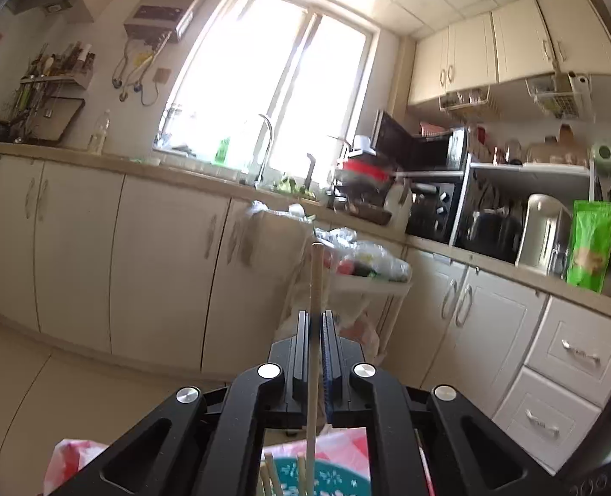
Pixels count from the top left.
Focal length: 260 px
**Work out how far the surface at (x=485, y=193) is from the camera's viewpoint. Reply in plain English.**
In this image, the depth of the surface at (x=485, y=193) is roughly 1.136 metres.

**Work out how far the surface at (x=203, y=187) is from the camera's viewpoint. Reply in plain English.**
In this image, the depth of the surface at (x=203, y=187) is roughly 0.787 metres.

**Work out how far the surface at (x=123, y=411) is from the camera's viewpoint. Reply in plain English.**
In this image, the depth of the surface at (x=123, y=411) is roughly 0.598 metres.

